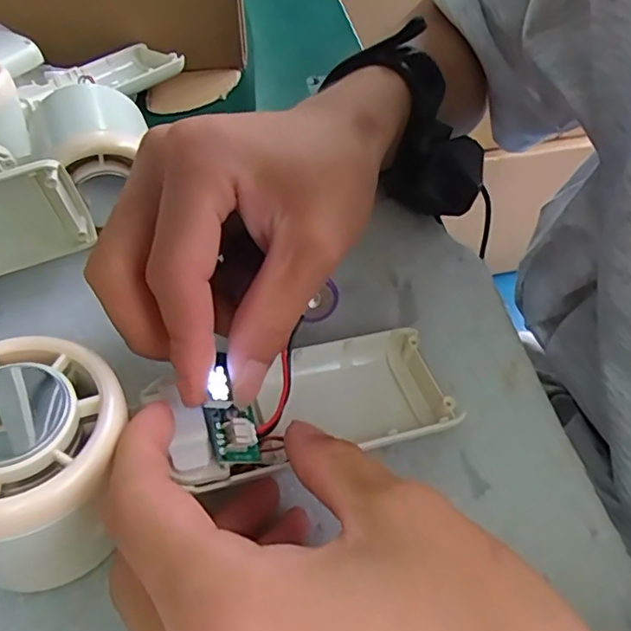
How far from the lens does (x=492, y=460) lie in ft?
0.672

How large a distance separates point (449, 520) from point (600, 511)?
0.094 m

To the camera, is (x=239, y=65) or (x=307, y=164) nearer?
(x=307, y=164)

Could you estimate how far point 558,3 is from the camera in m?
0.244

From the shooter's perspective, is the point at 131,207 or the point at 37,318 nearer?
the point at 131,207

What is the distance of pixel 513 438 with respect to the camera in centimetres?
21.0

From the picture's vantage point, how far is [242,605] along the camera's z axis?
109 millimetres

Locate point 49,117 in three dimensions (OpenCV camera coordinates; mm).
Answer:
(-128, -95, 264)

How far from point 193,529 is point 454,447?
0.112 meters

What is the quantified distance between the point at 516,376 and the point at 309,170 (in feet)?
0.379

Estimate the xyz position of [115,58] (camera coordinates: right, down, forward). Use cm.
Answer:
(-13.1, -16.8, 35.6)

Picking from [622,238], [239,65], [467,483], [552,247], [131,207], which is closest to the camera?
[131,207]

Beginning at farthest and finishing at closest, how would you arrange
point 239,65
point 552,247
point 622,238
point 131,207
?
point 239,65
point 552,247
point 622,238
point 131,207

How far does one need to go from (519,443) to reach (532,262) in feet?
0.440

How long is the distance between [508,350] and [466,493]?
0.063 meters

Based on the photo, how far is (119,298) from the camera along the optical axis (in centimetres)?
16.8

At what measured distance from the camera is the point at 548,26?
0.831 feet

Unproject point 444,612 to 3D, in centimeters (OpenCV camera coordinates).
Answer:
(2.4, 5.5, 11.1)

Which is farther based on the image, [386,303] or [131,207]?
[386,303]

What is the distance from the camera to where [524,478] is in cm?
20.1

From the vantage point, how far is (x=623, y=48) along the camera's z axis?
0.225 meters

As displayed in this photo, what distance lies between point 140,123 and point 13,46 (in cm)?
12.1

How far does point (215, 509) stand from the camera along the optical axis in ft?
0.582
